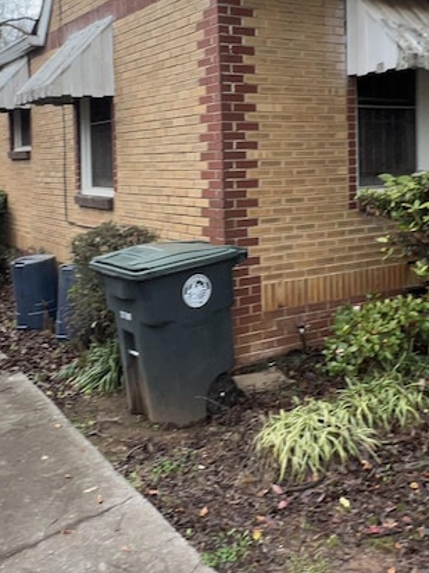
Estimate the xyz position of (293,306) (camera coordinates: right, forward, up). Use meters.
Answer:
(0.65, 5.61, -0.15)

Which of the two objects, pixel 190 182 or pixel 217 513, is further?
pixel 190 182

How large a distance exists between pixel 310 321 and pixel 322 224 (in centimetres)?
82

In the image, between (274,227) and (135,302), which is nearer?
(135,302)

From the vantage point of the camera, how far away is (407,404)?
436 cm

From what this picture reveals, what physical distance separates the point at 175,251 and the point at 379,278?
2.24 metres

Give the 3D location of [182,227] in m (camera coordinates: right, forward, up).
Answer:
(-0.27, 5.76, 0.52)

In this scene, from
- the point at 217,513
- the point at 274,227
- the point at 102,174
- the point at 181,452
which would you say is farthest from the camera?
the point at 102,174

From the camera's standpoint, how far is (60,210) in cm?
884

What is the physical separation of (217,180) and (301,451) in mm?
2134

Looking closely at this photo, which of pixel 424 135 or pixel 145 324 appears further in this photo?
pixel 424 135

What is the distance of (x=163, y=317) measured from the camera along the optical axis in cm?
455

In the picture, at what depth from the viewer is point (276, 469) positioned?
398 cm

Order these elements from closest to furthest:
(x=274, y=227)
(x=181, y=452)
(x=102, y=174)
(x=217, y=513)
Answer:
(x=217, y=513), (x=181, y=452), (x=274, y=227), (x=102, y=174)

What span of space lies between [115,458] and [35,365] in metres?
2.33

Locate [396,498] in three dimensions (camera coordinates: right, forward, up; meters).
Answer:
(0.93, 3.67, -1.06)

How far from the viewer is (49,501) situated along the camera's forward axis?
13.0ft

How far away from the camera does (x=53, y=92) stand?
629cm

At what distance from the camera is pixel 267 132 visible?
5.23 meters

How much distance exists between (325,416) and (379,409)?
0.35 m

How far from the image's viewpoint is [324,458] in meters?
3.99

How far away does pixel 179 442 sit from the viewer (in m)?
4.57

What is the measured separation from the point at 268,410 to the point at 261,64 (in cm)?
260
